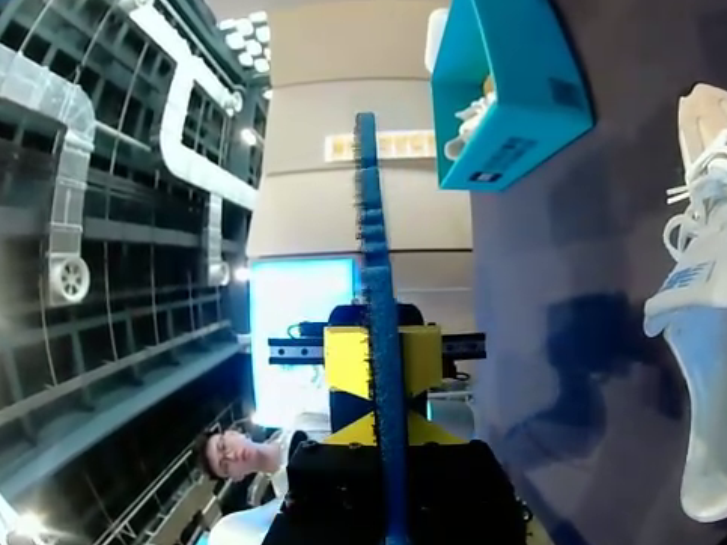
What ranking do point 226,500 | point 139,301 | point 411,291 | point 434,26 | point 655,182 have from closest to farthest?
1. point 655,182
2. point 434,26
3. point 411,291
4. point 139,301
5. point 226,500

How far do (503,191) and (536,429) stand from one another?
0.491 m

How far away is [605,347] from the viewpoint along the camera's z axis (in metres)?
0.296

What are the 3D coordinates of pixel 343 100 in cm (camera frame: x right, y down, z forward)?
(-18.0, -135.8, 223.7)

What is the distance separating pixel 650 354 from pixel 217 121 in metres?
7.179

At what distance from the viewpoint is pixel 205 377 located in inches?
228.95

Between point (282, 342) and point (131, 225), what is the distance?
5.855m

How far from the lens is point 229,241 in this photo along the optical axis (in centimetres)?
660.8

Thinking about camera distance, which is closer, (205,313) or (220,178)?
(220,178)

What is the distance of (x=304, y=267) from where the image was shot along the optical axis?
1855 millimetres

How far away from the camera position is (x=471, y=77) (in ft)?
2.052

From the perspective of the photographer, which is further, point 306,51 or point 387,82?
point 387,82

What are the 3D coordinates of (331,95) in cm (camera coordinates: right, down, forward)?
(-27.9, -141.2, 224.7)

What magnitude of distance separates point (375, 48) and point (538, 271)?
2257 millimetres

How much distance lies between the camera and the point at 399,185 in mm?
2110

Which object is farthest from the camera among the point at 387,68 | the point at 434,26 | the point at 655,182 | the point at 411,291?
the point at 387,68

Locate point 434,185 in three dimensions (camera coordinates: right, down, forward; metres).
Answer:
(0.475, -0.600, 2.087)

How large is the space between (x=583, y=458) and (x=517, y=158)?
46.9 cm

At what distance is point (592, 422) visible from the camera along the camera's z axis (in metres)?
0.303

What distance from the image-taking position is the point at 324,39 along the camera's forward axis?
1.884m

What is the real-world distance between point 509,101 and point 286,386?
1.841 meters

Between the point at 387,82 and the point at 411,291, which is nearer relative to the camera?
the point at 411,291

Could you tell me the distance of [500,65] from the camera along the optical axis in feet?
0.967
